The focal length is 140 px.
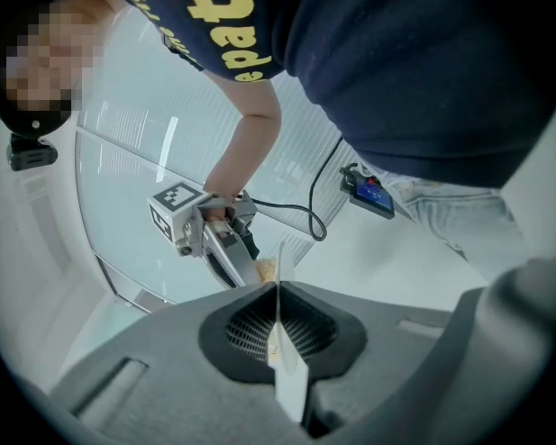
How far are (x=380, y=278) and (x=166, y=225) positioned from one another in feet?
1.465

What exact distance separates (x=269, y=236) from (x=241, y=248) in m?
0.456

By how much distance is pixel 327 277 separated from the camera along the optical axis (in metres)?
0.442

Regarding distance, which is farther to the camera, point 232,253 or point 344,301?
point 232,253

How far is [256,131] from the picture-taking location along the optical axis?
216 mm

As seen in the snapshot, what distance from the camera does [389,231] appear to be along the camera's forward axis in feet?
1.013

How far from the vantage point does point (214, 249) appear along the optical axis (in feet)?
0.528

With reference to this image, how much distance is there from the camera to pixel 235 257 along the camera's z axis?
15.5 cm

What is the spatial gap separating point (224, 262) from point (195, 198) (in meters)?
0.091

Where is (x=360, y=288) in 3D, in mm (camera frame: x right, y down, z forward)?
(224, 182, 319)

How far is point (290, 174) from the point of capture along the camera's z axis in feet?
1.657

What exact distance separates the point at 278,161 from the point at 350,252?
0.408 m

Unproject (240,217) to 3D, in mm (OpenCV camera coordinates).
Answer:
(-60, -8, 211)

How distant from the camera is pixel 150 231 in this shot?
58.2cm

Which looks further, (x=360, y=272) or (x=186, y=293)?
(x=186, y=293)

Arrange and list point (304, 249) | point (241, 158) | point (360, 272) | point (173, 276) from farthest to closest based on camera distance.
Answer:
point (173, 276)
point (304, 249)
point (360, 272)
point (241, 158)

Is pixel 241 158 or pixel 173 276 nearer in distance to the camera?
pixel 241 158

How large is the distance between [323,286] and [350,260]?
0.425 feet

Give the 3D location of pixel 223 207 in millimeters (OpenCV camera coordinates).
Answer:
(-76, -20, 180)

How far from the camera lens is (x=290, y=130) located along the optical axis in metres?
0.429

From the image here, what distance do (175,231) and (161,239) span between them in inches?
26.94

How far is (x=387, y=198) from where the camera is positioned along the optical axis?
0.922ft

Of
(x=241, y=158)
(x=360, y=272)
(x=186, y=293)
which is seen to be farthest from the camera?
(x=186, y=293)
